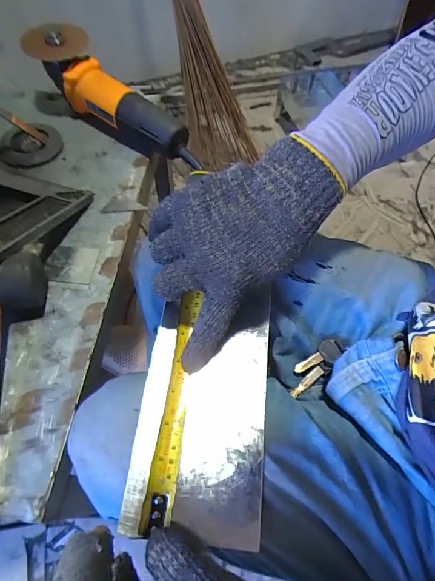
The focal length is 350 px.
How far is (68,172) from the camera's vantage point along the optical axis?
20.44 inches

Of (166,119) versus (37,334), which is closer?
(37,334)

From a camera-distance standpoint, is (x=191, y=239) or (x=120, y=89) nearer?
(x=191, y=239)

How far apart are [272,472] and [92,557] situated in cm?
13.5

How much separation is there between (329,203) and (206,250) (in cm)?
9.6

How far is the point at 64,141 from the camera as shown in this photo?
546 millimetres

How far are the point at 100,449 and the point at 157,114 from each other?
0.445 metres

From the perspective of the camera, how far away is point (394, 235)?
3.835 ft

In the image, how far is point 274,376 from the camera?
37.4 cm

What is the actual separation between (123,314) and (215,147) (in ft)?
2.555

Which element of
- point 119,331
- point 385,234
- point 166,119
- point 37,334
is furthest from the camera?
point 385,234

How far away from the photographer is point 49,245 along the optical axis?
0.457 metres

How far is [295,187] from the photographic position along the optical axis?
0.250 meters

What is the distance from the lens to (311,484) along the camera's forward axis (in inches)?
10.72

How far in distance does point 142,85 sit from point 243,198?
60.65 inches

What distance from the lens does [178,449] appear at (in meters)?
0.274

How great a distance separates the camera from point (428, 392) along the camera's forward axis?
0.974ft

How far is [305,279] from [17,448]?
1.070ft

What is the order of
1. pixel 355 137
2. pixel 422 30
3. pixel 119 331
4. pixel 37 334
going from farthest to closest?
pixel 119 331 → pixel 37 334 → pixel 422 30 → pixel 355 137

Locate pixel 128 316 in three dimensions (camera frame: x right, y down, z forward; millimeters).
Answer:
(-198, 59, 782)

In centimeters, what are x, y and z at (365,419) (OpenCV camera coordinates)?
(13.2, 11.6, 31.5)

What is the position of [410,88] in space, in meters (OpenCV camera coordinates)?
(0.154, -0.162, 0.281)

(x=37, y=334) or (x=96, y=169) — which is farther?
(x=96, y=169)
